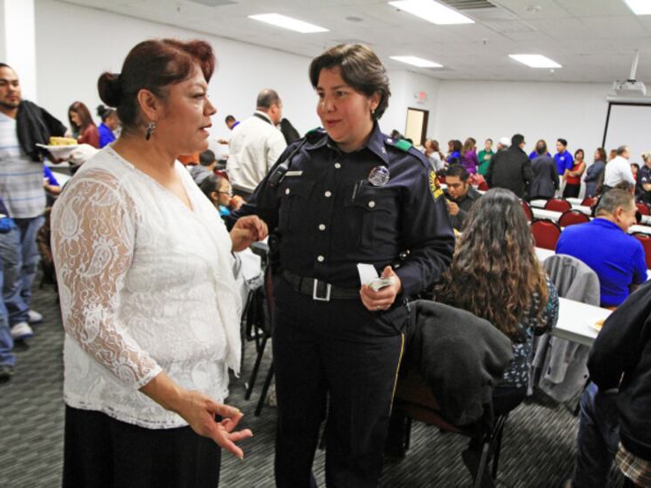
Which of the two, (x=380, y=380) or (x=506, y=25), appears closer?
(x=380, y=380)

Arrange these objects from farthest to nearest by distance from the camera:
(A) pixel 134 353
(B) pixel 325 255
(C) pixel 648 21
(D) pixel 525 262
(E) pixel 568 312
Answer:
(C) pixel 648 21 > (E) pixel 568 312 > (D) pixel 525 262 > (B) pixel 325 255 > (A) pixel 134 353

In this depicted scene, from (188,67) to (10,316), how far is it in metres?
3.16

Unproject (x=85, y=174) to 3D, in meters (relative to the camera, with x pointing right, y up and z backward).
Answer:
(-0.47, 0.14, -1.01)

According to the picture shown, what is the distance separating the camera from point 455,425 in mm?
1900

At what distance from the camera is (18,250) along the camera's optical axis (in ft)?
11.0

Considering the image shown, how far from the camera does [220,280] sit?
118 centimetres

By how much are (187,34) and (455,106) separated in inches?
348

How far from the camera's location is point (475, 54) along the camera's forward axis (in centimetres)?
1016

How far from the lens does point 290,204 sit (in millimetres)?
1724

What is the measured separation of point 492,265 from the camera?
2013 mm

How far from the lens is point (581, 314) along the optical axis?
247 cm

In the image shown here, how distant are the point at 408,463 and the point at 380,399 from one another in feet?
3.43

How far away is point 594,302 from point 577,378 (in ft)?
1.57

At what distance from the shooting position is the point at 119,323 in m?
1.01

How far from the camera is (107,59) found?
8.88 metres

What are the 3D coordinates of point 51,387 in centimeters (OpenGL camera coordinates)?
(-158, -83, -298)

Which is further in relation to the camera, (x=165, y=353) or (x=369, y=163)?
(x=369, y=163)

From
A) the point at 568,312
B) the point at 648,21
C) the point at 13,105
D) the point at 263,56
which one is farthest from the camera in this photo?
the point at 263,56

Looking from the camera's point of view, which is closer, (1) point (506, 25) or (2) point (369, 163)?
(2) point (369, 163)

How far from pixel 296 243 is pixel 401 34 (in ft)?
26.2

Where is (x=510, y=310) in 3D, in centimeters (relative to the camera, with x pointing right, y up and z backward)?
(73, -26, -200)

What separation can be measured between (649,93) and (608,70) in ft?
7.58
